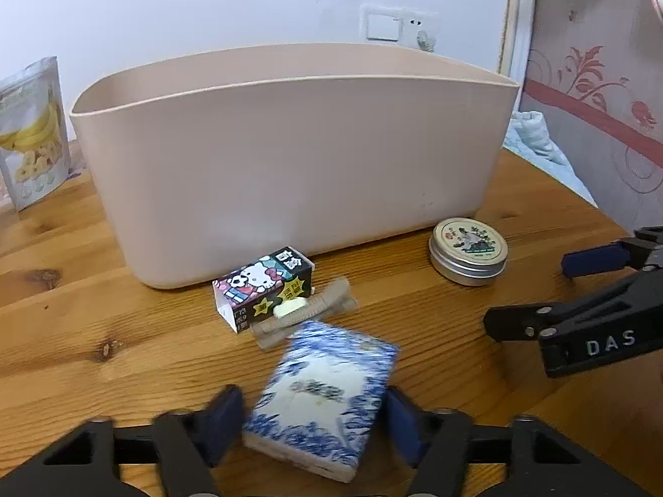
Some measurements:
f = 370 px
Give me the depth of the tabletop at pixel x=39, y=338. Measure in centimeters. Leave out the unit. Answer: 18.9
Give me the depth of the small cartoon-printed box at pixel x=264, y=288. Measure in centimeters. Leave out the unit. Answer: 18.8
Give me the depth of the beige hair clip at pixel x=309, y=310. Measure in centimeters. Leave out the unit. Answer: 19.6
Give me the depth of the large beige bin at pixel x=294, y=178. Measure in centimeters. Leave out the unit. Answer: 18.2
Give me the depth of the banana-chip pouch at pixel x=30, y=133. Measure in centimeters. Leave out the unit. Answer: 28.5
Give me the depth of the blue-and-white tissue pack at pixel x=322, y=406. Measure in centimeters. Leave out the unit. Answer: 13.6
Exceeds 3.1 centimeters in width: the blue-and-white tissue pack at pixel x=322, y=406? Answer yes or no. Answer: Yes.
